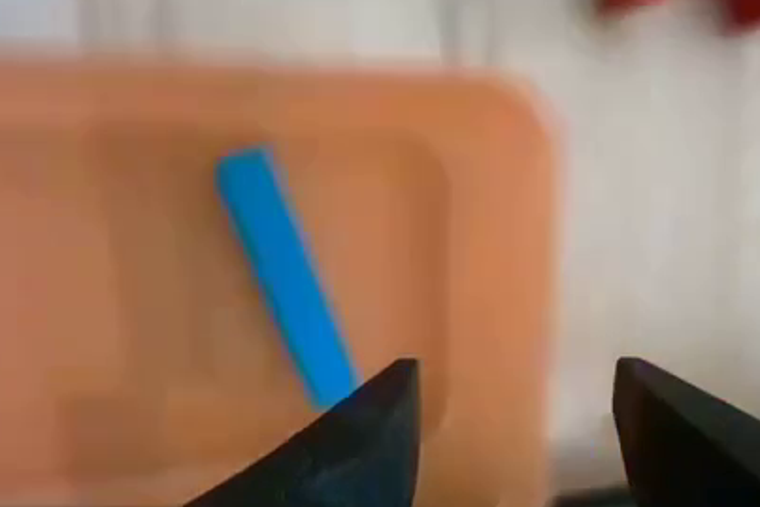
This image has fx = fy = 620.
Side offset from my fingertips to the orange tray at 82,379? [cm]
Left: 12.7 centimetres
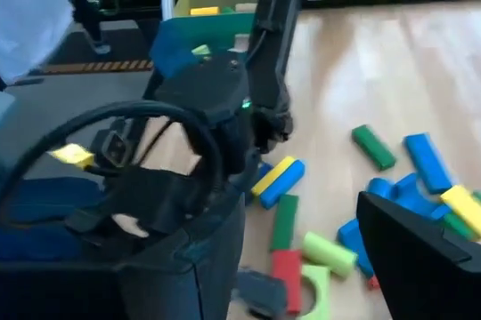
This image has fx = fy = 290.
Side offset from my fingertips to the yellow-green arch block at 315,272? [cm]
Right: 3.5 centimetres
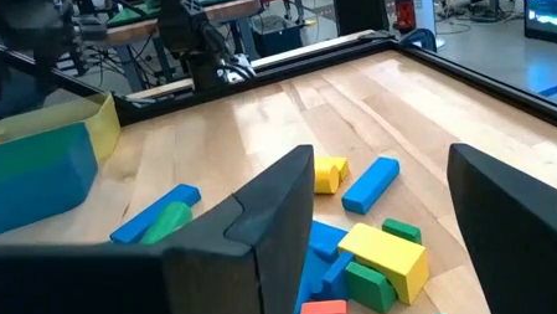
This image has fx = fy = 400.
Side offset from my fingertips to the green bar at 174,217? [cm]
Left: 17.0 centimetres
